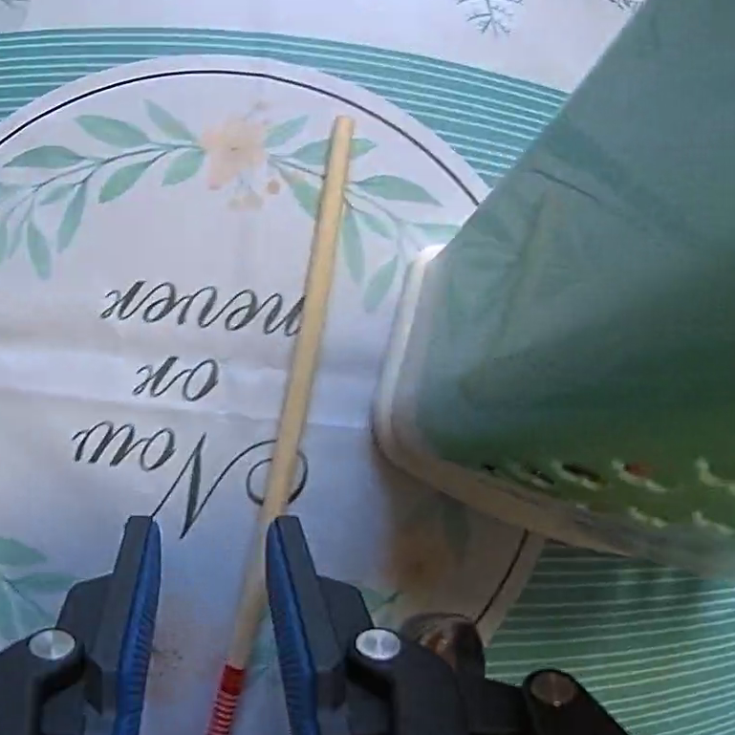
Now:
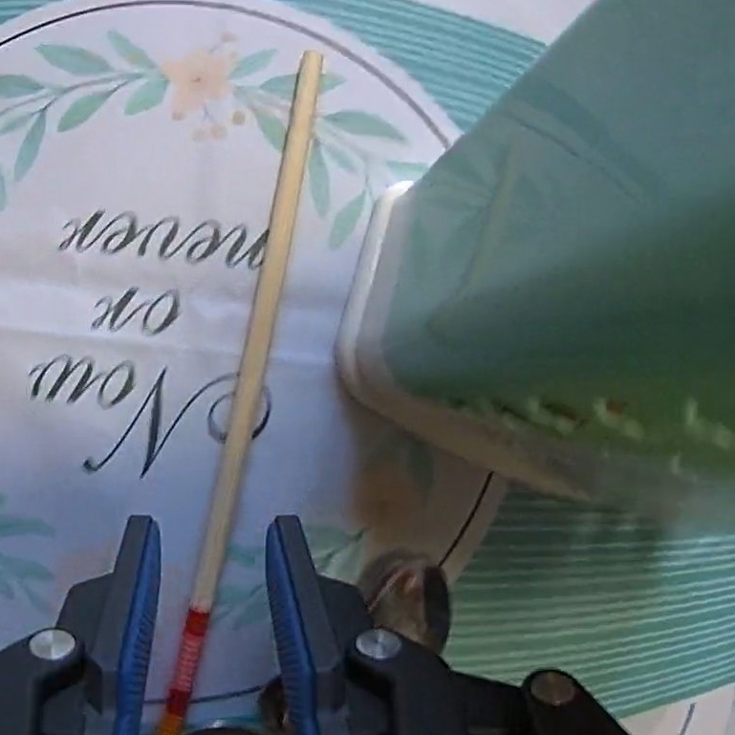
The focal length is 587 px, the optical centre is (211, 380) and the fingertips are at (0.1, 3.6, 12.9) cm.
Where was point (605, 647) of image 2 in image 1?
[645, 700]
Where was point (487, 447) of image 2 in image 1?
[521, 508]
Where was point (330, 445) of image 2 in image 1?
[366, 509]
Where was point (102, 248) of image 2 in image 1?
[143, 316]
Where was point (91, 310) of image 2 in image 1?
[133, 376]
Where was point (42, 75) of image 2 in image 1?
[82, 147]
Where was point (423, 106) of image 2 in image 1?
[453, 167]
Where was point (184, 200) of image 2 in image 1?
[222, 269]
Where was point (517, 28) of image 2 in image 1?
[544, 80]
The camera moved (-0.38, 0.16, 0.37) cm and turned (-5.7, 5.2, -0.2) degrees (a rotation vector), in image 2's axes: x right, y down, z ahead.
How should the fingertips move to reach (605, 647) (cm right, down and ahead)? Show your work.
Match in image 1: (645, 700)
Lens distortion: too large to triangulate
Estimated depth ~ 14.3 cm
Right of the camera ~ 12.7 cm
Down from the camera ~ 8.6 cm
Offset = (right, down, depth) - fingertips = (12.7, 8.6, 14.3) - (0.1, 3.6, 12.9) = (12.6, 5.0, 1.4) cm
Is that point where the fingertips would close? no
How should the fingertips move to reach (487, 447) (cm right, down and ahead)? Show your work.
Match in image 1: (521, 508)
Lens distortion: too large to triangulate
Estimated depth ~ 12.7 cm
Right of the camera ~ 6.5 cm
Down from the camera ~ 1.6 cm
Offset = (right, down, depth) - fingertips = (6.5, 1.6, 12.7) - (0.1, 3.6, 12.9) = (6.4, -2.0, -0.2) cm
Is that point where the fingertips would close? no
